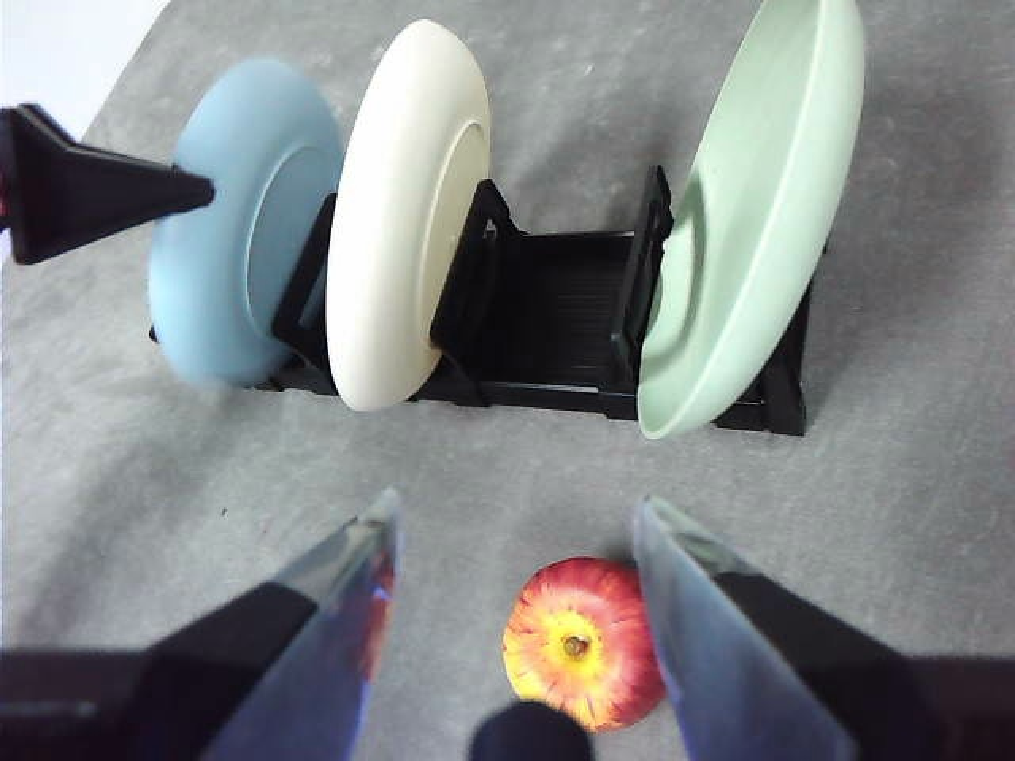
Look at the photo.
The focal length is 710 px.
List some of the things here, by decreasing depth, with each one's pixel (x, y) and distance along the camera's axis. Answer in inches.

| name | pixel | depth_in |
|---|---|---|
| blue plate | [270, 146] | 15.0 |
| light green plate | [682, 321] | 14.9 |
| cream plate | [417, 154] | 11.6 |
| red apple | [578, 641] | 11.3 |

